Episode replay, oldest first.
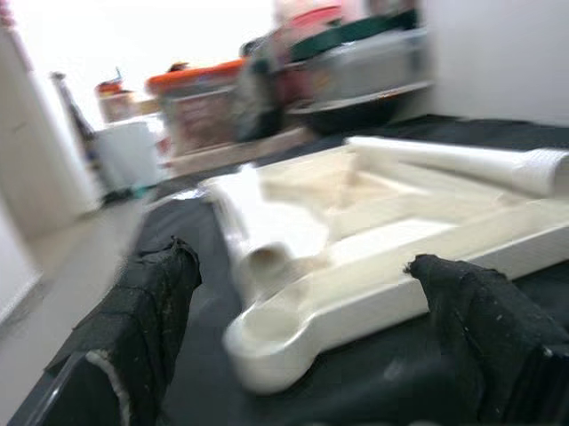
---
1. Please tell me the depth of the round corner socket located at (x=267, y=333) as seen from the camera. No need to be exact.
~26 cm.
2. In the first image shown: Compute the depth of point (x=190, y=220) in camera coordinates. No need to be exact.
~60 cm.
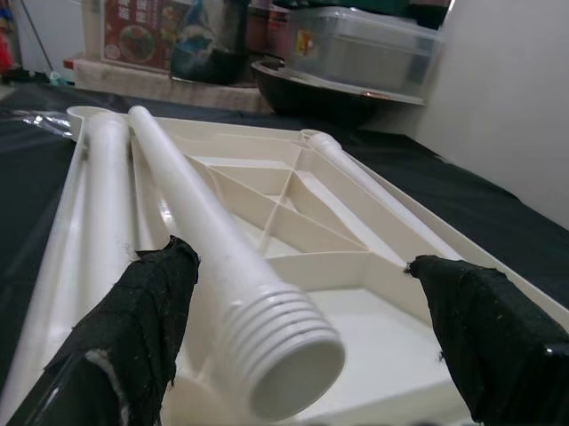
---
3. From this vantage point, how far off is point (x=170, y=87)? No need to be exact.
~104 cm.
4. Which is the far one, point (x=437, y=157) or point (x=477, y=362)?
Point (x=437, y=157).
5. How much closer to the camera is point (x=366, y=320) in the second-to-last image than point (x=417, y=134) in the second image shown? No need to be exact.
61 cm.
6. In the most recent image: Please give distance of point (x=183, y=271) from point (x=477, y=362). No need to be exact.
~7 cm.
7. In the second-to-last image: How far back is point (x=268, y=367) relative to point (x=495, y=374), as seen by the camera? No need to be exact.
~17 cm.
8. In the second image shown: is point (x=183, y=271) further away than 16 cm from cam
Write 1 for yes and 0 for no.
0
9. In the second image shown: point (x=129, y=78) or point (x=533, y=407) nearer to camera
Point (x=533, y=407).
